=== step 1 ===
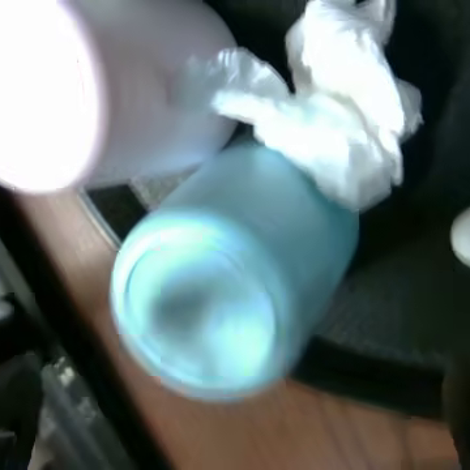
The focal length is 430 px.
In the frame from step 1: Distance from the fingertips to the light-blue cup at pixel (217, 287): 1.0 inches.
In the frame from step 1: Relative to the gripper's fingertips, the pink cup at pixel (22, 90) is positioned 2.2 inches left, 2.3 inches up and 1.6 inches forward.
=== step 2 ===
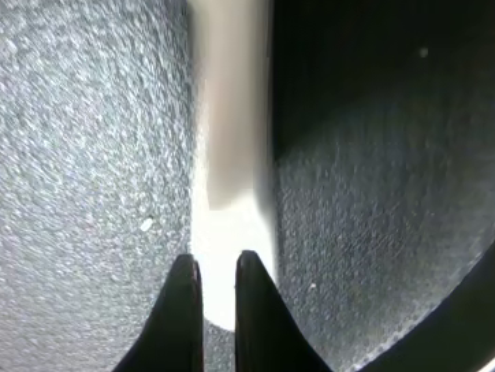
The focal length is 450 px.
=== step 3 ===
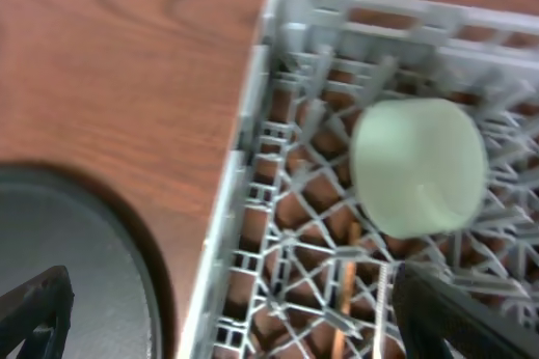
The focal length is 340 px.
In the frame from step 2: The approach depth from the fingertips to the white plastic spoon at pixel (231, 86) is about 0.9 inches.
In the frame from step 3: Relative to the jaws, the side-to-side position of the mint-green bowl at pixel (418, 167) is 4.9 inches right.
